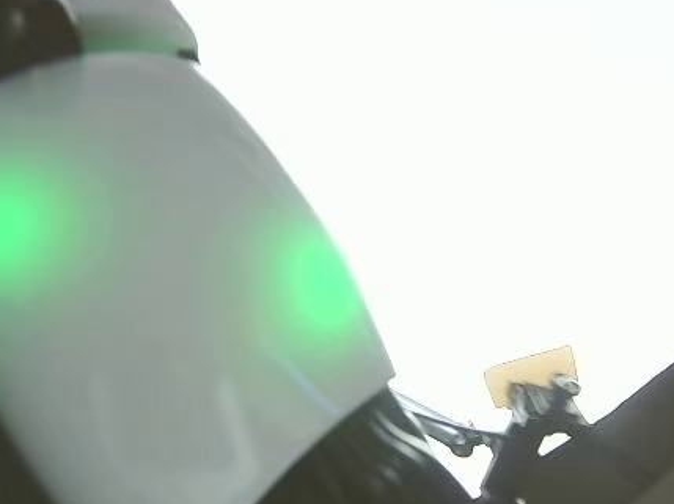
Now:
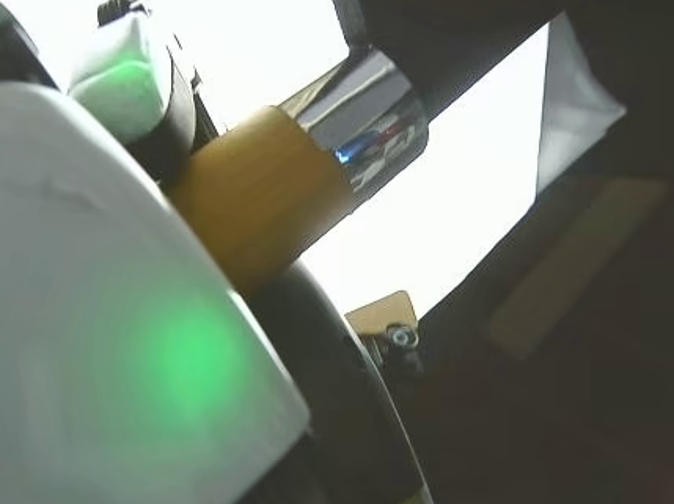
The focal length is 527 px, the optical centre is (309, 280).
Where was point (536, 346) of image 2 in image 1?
out of view
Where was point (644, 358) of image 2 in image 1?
out of view
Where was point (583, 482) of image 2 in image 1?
out of view
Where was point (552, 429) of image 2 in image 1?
out of view
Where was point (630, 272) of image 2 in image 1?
out of view
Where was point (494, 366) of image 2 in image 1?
out of view
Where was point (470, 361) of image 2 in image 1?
out of view
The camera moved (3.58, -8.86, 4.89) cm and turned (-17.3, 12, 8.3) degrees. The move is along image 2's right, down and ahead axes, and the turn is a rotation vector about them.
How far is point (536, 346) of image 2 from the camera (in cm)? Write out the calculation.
Match in image 1: out of view, so can't triangulate
Depth ≈ 202.1 cm
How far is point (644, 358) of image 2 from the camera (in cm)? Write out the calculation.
Match in image 1: out of view, so can't triangulate
Depth ≈ 194.0 cm
